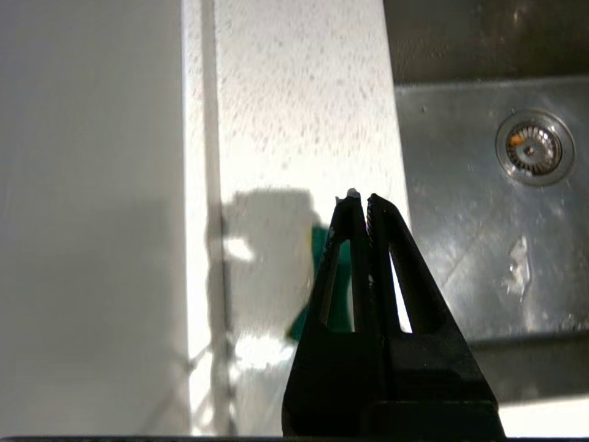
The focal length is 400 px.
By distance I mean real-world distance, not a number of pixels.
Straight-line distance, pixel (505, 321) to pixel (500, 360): 2.7 inches.
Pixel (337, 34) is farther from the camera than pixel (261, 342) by 2.2 inches.
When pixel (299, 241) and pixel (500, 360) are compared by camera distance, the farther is pixel (500, 360).
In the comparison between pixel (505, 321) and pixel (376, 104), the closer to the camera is pixel (376, 104).
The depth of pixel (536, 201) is 21.0 inches.
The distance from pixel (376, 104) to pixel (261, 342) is 8.1 inches.
